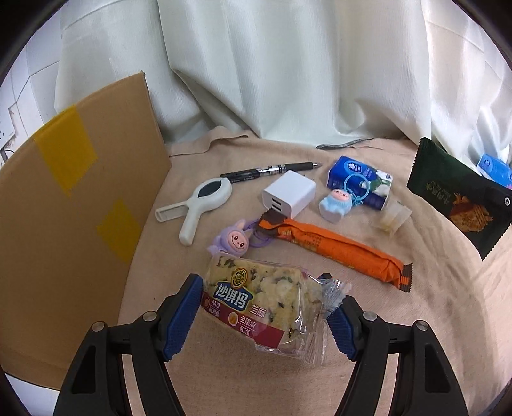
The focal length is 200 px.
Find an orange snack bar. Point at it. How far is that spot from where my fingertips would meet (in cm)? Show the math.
Where the fingertips would meet: at (257, 272), depth ≈ 13.1 cm
Orange snack bar: at (336, 246), depth ≈ 15.2 cm
Forward = object depth - fingertip depth = 15.2 - 13.1 = 2.1 cm
Right of the fingertips ≈ 6.5 cm
Down from the fingertips ≈ -1.4 cm
Straight-line distance = √(forward² + right² + down²) = √(2.1² + 6.5² + (-1.4)²) = 7.0 cm
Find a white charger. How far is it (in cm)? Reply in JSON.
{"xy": [288, 192], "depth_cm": 18.5}
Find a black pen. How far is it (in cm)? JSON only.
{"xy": [272, 169], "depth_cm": 23.8}
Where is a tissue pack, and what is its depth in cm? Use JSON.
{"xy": [358, 182], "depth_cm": 18.6}
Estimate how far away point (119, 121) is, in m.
0.146
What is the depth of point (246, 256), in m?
0.172
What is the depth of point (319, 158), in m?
0.249
